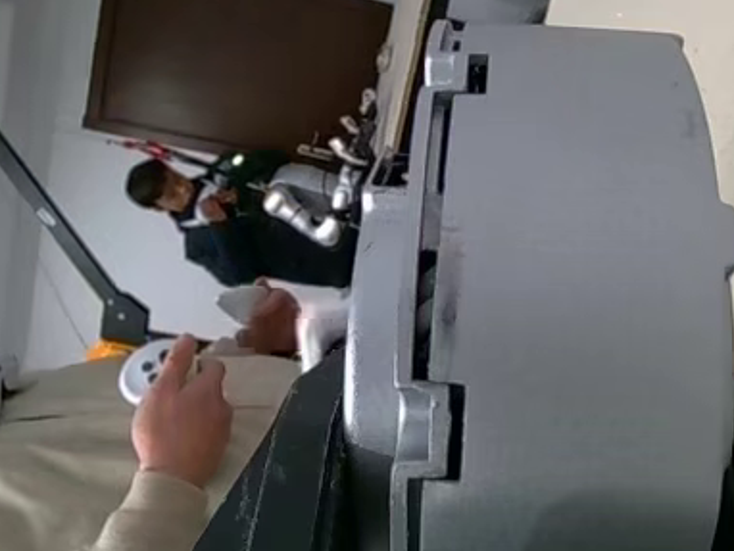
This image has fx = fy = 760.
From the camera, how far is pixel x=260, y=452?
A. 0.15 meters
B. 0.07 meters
B.
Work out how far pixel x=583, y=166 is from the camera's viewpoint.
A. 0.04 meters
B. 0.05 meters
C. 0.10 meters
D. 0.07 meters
D.
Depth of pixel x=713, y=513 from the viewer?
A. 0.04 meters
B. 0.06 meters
B.
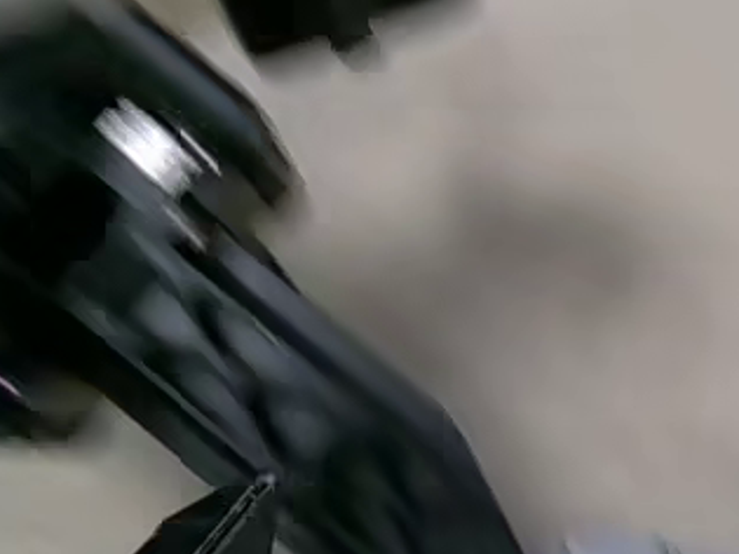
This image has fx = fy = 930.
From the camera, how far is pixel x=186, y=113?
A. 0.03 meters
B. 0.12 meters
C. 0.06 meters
B.
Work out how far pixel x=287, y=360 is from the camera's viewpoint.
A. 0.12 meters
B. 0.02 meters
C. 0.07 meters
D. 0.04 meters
A.
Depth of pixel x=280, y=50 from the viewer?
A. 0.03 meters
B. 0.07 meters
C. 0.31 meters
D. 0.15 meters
D.
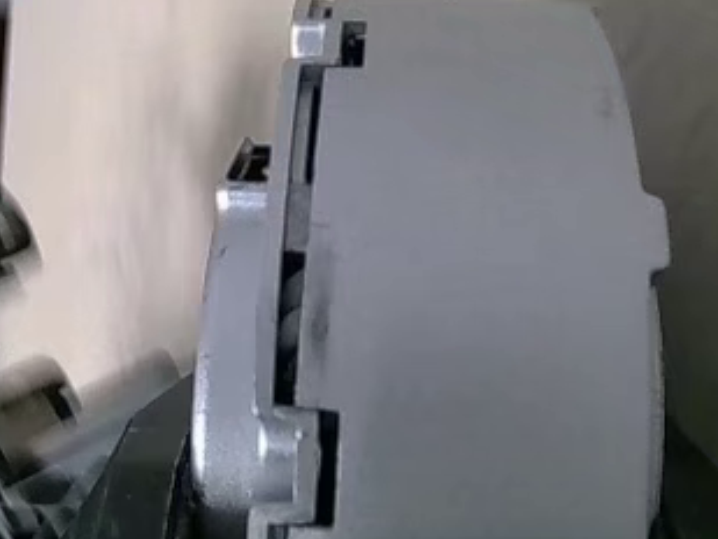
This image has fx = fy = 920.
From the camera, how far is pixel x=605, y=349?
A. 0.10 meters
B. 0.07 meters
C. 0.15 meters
B.
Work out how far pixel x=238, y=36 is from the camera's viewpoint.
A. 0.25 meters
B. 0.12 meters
A.
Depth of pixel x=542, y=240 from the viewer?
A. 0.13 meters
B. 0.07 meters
B.
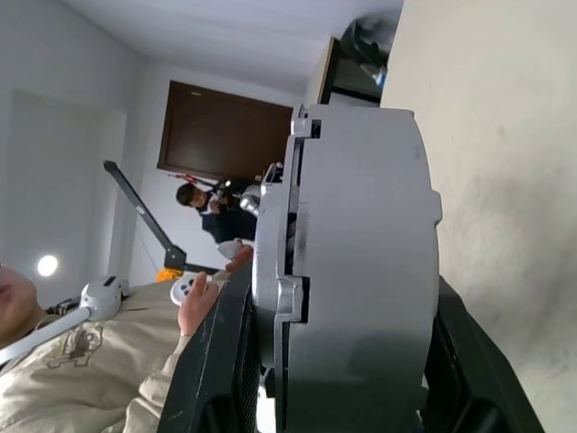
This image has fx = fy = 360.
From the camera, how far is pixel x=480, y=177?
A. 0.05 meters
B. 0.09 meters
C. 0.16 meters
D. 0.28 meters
D.
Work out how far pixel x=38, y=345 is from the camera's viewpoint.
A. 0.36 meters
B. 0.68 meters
B.
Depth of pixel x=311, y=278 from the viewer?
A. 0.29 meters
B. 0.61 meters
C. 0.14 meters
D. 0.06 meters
D.
